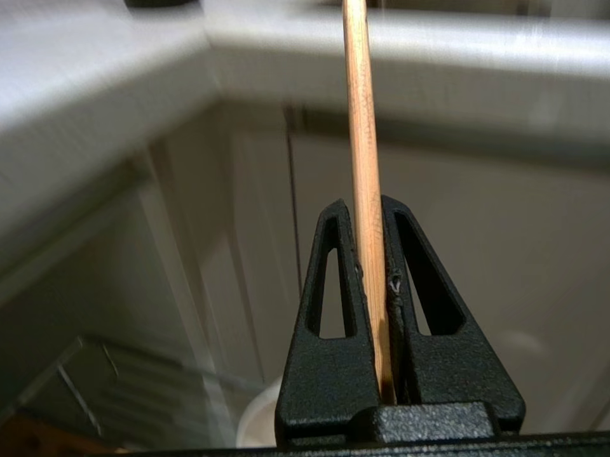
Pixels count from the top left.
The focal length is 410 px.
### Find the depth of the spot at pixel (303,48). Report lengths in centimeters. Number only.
25.7

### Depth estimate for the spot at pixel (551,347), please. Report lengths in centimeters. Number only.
36.8

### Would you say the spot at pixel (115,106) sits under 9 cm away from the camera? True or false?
false

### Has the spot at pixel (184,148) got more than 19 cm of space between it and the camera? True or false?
true

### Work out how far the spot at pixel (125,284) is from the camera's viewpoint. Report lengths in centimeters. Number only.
39.7

